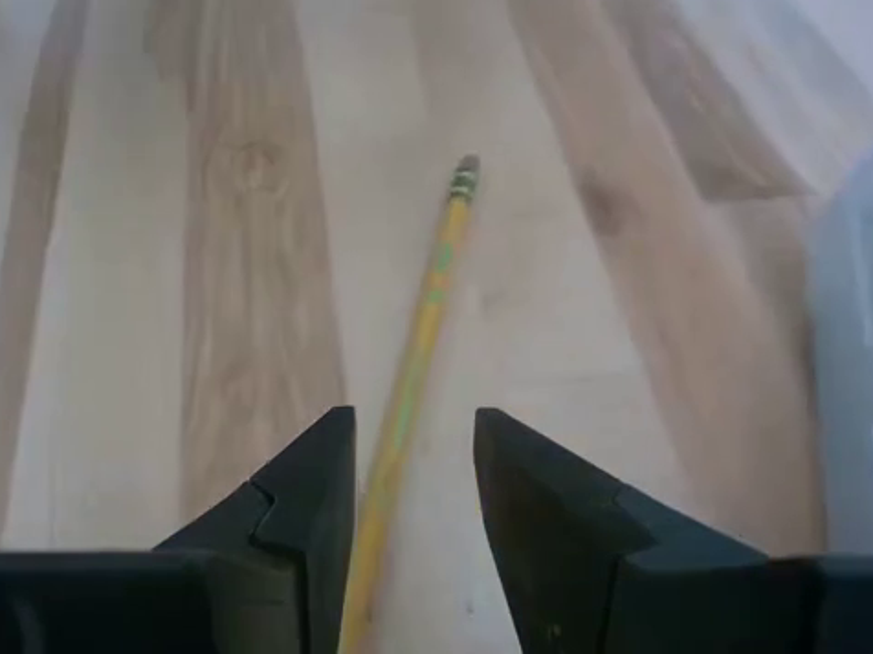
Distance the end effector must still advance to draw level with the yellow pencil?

4.7 cm.

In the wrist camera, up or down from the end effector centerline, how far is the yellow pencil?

Jog 2.9 cm down.

